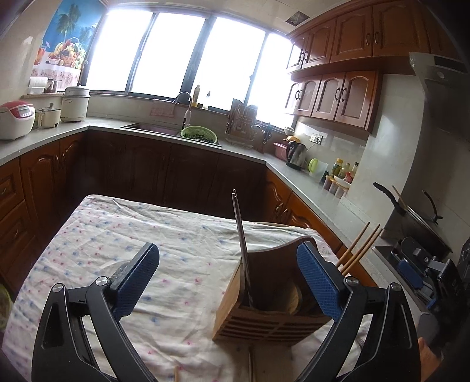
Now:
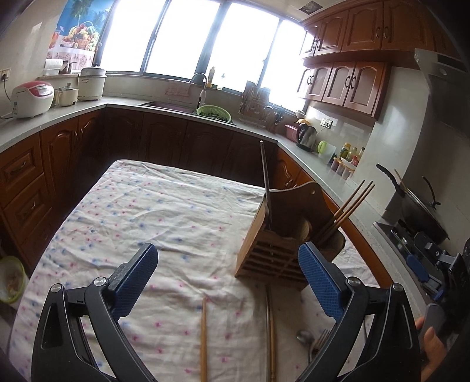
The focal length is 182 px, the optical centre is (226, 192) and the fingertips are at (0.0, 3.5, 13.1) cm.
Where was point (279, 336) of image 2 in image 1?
out of view
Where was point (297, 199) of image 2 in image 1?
[283, 257]
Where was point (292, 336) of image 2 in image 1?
out of view
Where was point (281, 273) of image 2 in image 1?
[265, 338]
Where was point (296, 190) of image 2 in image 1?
[280, 249]
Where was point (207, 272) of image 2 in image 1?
[180, 336]
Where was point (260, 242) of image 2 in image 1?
[236, 317]
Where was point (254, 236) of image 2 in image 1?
[232, 304]
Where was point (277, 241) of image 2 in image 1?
[257, 316]
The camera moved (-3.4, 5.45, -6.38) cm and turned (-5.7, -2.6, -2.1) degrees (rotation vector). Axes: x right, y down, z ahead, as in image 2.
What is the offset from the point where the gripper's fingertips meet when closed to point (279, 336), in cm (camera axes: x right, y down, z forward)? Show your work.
Same point in image 1: out of view, so can't triangulate
Estimated depth ≈ 20.4 cm
Right of the camera ≈ 8.2 cm
Down from the camera ≈ 22.0 cm
From the fingertips = (right, down, depth) - fingertips = (8.2, 22.0, 20.4) - (0.0, 3.5, 13.1) = (8.2, 18.5, 7.3) cm
Is that point where the fingertips would close? no
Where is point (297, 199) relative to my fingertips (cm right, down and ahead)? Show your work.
Same point in image 1: (283, 257)
Lens distortion: too large to triangulate
Estimated depth ≈ 27.7 cm
Right of the camera ≈ 11.5 cm
Down from the camera ≈ 1.1 cm
From the fingertips = (right, down, depth) - fingertips = (11.5, 1.1, 27.7) - (0.0, 3.5, 13.1) = (11.5, -2.4, 14.6) cm
Is that point where the fingertips would close? no
